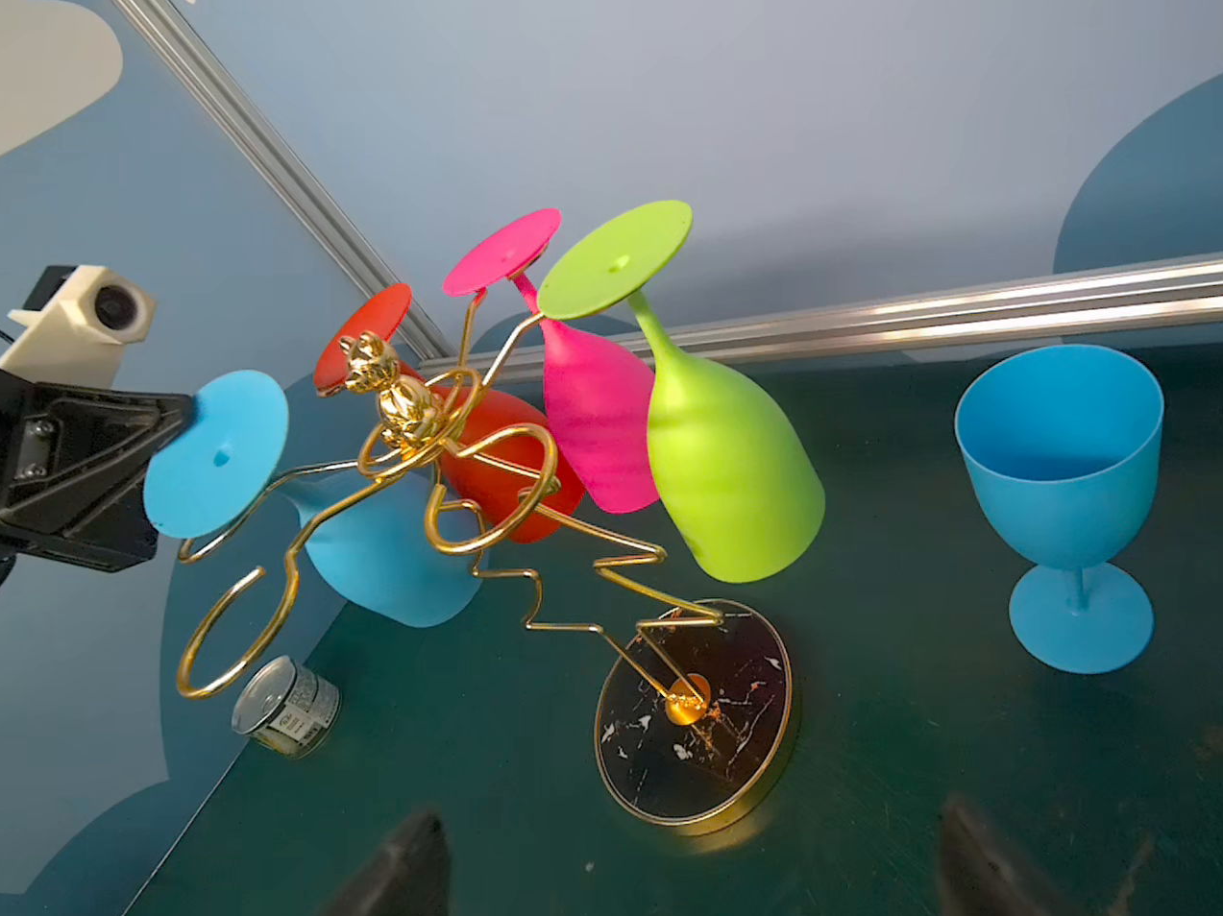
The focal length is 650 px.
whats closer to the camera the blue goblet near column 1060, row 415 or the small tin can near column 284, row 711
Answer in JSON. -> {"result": "blue goblet"}
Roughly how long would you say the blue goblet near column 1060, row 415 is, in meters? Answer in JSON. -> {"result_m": 0.181}
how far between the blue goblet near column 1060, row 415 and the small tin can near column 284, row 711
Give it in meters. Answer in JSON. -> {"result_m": 0.696}
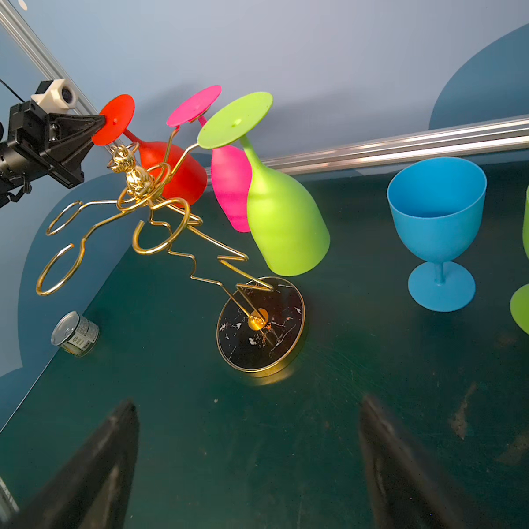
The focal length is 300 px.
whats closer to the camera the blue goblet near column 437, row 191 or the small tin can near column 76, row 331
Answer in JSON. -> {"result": "blue goblet"}
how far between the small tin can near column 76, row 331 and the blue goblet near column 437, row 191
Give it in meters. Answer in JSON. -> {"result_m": 0.691}
